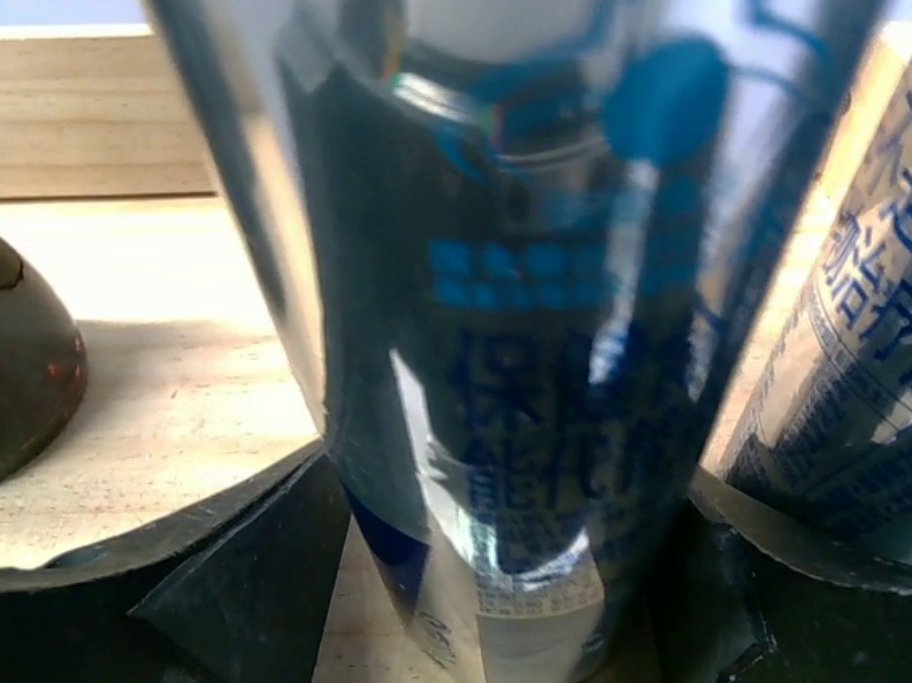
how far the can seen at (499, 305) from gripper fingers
10.0 centimeters

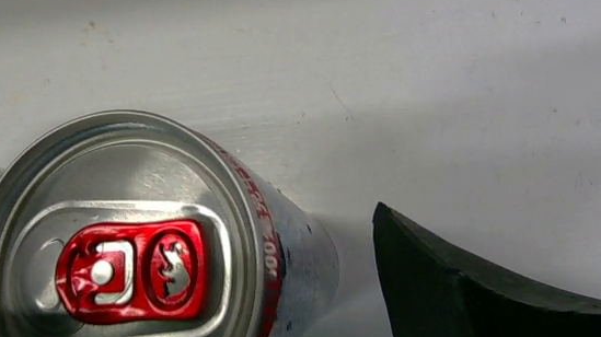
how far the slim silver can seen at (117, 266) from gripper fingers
7.8 centimeters

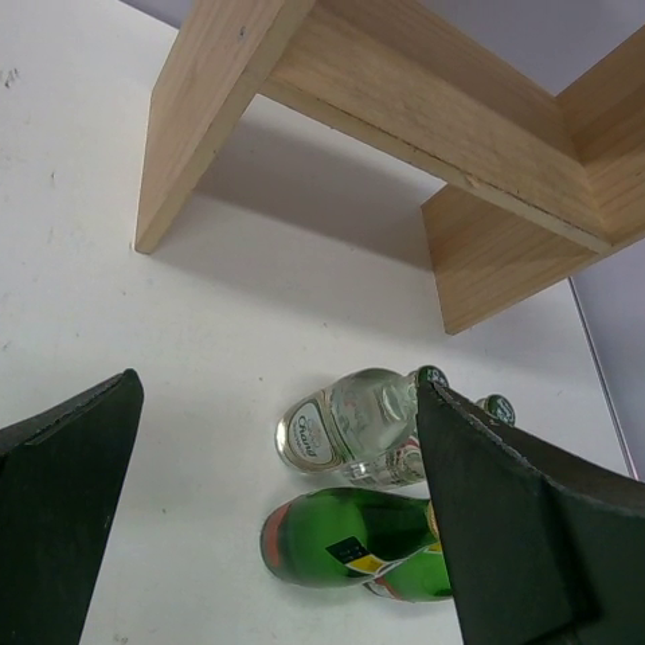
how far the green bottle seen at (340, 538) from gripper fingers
22.1 centimeters

